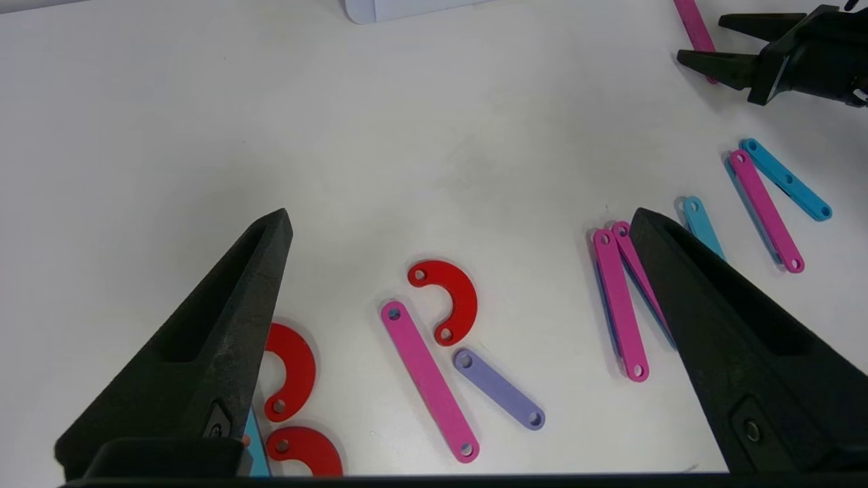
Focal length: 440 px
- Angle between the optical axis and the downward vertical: 17°
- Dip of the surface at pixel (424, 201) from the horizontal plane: 0°
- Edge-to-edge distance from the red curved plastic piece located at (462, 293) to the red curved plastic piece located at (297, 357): 9 cm
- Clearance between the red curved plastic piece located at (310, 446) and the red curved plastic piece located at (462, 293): 10 cm
